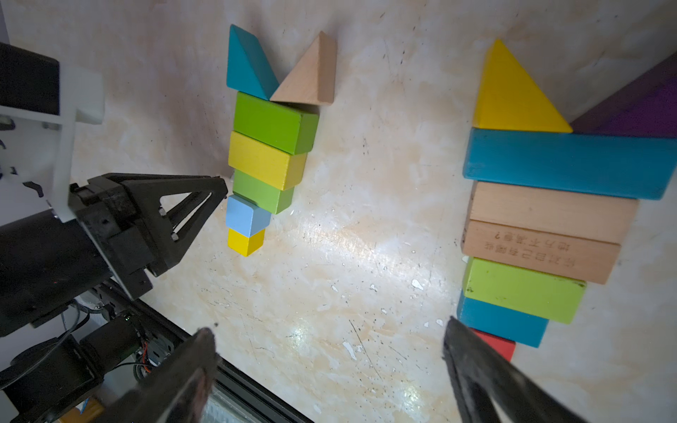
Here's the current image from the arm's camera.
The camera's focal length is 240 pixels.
How far is the yellow cube near (243, 244) from the end effector fingertips?
=> 158 mm.
